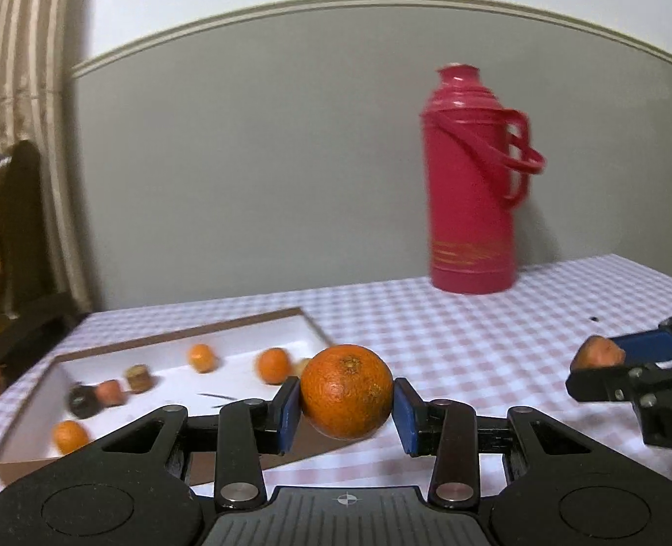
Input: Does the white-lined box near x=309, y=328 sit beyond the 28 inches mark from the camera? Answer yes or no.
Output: no
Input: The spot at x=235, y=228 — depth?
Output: 26.8 inches
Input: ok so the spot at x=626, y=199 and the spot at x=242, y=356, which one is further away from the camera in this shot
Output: the spot at x=626, y=199
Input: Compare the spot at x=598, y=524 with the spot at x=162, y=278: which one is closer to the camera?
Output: the spot at x=598, y=524
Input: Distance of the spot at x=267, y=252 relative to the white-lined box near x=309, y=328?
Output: 12.5 inches
